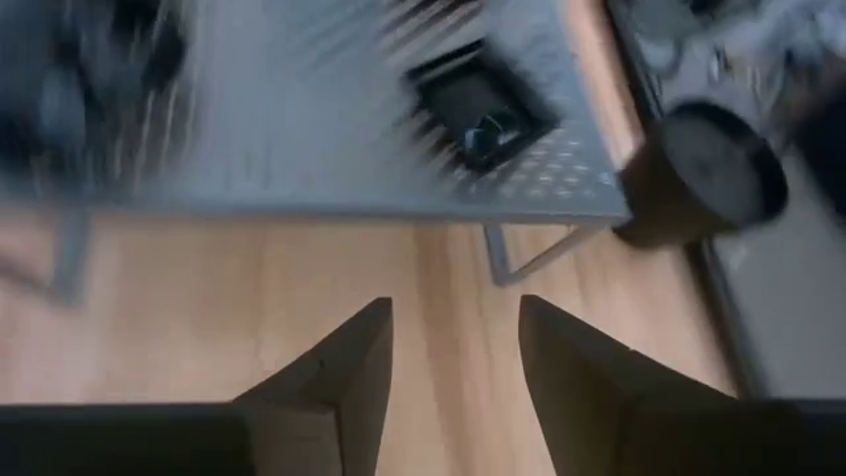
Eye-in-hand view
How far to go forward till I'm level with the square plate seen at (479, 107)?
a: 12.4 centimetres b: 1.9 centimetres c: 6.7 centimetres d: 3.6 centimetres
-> a
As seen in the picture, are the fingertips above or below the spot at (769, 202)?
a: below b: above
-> a
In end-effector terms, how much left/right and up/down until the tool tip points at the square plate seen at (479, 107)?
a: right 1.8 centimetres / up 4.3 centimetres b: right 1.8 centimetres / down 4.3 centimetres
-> a
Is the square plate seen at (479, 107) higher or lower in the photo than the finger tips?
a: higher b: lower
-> a
